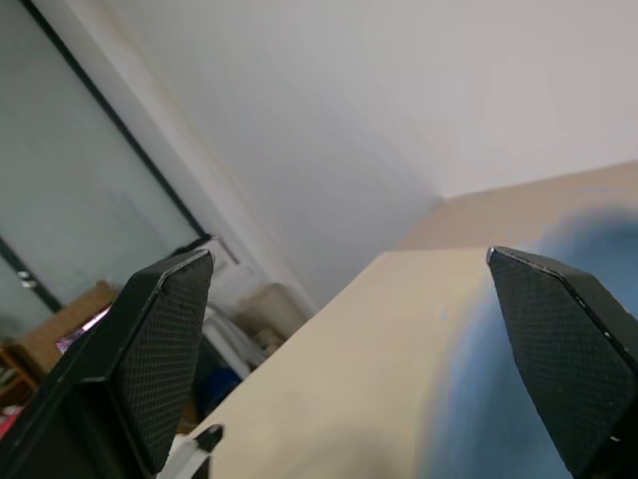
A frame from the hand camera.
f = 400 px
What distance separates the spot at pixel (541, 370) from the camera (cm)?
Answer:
around 8.1cm
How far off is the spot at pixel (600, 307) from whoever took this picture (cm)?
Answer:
around 6.7cm
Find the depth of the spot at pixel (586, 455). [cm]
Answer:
around 6.7cm
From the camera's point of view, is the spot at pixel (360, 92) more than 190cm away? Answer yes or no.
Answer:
no
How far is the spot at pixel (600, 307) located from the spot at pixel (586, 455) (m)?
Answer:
around 0.026m
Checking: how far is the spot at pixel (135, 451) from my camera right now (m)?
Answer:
around 0.063m
